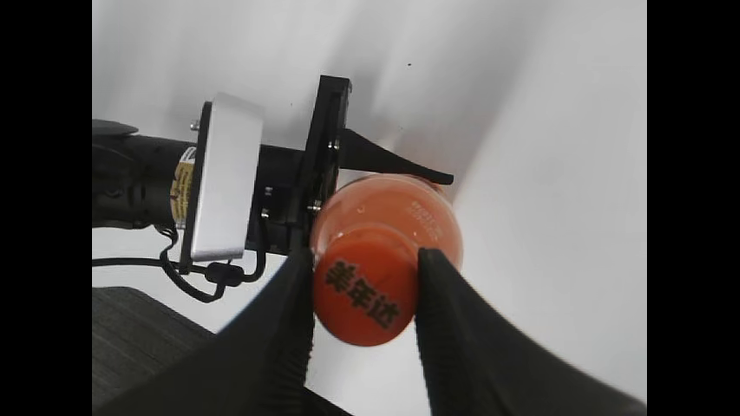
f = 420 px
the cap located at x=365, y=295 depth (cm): 10.8
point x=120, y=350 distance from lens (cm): 117.3
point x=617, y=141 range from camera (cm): 31.6
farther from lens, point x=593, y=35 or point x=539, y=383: point x=593, y=35
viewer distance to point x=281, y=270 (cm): 10.4
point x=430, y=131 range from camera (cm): 34.0
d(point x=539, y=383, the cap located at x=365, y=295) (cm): 5.2
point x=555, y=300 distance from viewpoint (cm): 33.2
